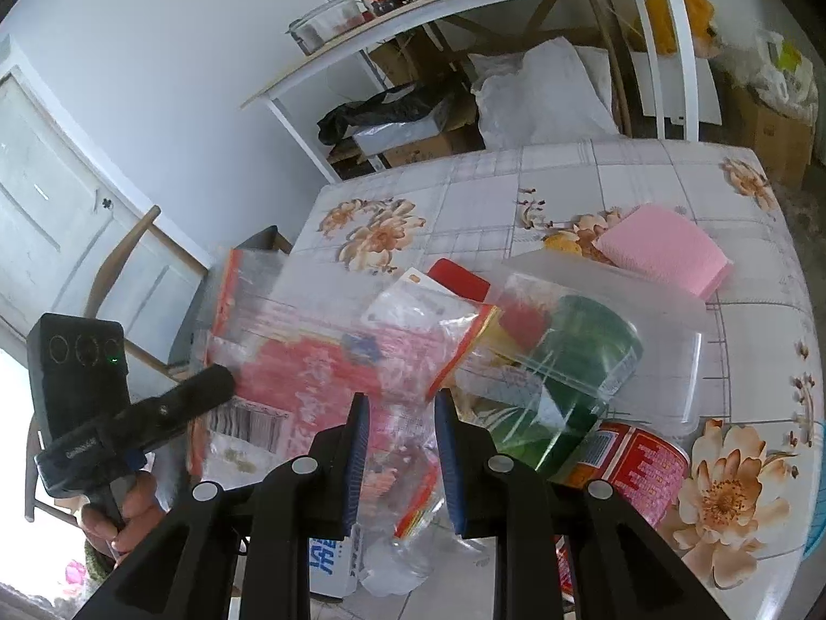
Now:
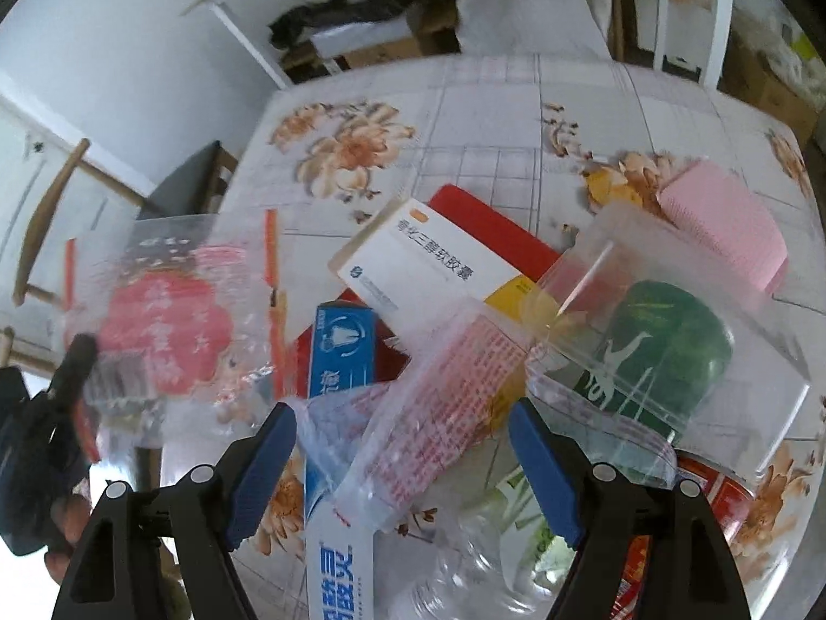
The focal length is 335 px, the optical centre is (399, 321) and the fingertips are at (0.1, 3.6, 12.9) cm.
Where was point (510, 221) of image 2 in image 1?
[482, 280]
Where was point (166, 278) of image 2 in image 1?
[241, 323]
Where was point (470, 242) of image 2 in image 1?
[448, 294]
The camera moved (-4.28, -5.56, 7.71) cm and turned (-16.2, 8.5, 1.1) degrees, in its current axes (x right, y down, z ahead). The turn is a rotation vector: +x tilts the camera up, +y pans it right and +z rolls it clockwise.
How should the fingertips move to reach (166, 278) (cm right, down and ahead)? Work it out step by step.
In image 1: (241, 323)
Lens distortion: too large to triangulate
Estimated depth ≈ 14.0 cm
Right of the camera ≈ -11.9 cm
Down from the camera ≈ -2.2 cm
Offset = (right, down, depth) - fingertips = (-11.9, -2.2, 14.0) - (0.1, 3.6, 12.9) = (-12.0, -5.8, 1.1) cm
Would closing now pinch that exact spot? no
